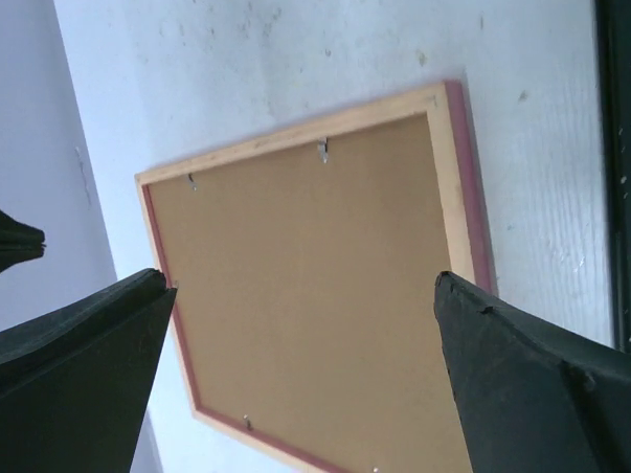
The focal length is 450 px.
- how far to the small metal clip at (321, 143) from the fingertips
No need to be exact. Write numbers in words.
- nine inches
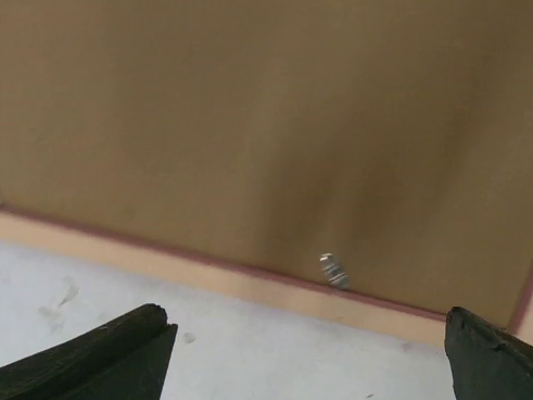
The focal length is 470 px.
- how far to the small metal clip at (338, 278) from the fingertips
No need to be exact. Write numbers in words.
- five inches
